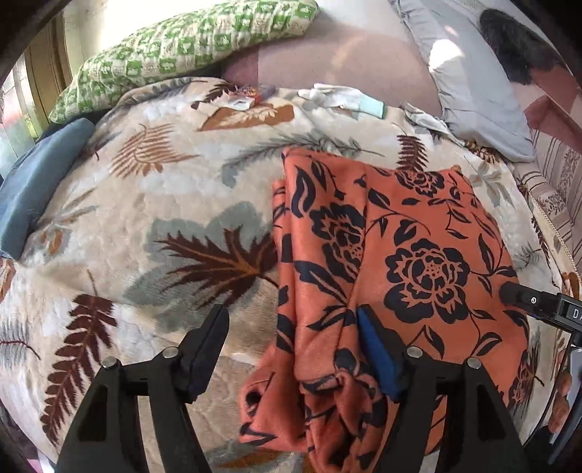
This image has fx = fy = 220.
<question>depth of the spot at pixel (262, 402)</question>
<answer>Depth: 10 centimeters.</answer>
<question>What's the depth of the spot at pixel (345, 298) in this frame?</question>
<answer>I'd estimate 12 centimeters.</answer>
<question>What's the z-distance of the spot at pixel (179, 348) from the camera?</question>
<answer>The camera is 8 centimeters from the spot at pixel (179, 348).</answer>
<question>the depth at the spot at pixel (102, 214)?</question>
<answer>Estimated at 19 centimeters.</answer>
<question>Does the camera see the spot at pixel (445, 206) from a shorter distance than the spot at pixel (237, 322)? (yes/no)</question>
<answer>no</answer>
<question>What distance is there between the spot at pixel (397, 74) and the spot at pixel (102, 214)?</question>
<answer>Somewhere around 62 centimeters.</answer>
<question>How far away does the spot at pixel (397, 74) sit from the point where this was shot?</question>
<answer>Approximately 35 centimeters.</answer>
